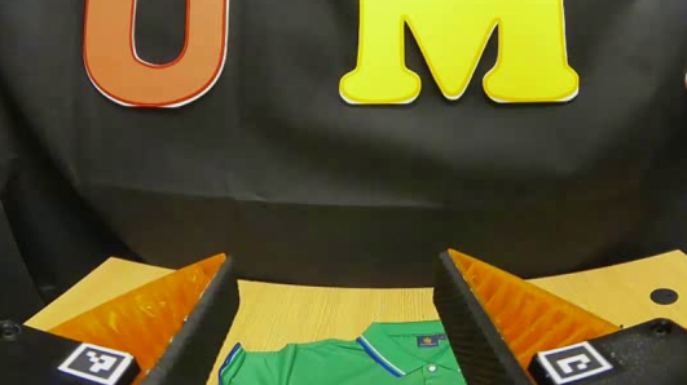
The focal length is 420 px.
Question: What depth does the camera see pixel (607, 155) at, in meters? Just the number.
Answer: 0.519

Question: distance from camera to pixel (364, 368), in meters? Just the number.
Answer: 0.460

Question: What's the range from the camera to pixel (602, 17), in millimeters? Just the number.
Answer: 445

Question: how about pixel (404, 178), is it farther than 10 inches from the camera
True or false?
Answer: true

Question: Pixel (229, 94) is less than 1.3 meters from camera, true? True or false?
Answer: true

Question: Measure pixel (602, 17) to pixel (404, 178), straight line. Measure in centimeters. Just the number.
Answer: 38.6

